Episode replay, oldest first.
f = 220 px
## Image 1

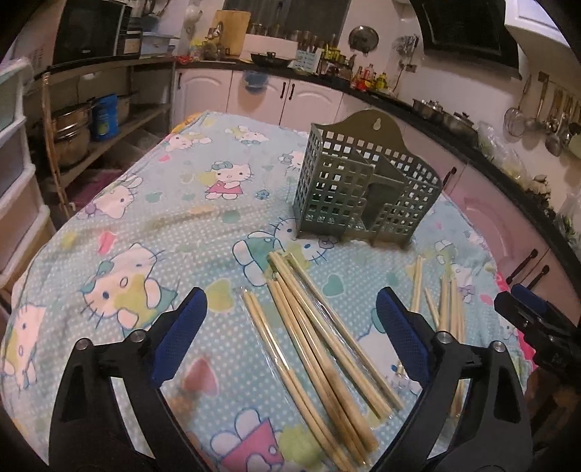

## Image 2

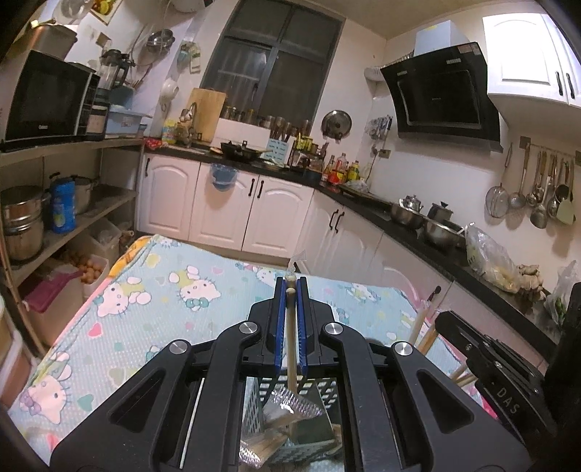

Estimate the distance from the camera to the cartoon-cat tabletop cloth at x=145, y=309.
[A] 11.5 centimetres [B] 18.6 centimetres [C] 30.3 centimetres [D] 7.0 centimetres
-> C
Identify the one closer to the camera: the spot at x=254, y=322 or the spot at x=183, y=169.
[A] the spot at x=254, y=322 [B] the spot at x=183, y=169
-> A
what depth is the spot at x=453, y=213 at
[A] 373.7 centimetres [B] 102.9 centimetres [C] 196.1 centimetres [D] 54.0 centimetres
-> B
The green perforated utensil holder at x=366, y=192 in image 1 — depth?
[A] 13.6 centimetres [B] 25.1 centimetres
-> B
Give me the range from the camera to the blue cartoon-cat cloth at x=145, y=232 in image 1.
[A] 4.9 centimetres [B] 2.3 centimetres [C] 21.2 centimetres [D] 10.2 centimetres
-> C
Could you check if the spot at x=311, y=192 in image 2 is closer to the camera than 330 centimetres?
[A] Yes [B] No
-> A
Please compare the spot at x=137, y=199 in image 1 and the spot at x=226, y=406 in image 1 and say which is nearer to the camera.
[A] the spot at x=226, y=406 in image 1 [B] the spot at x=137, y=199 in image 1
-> A
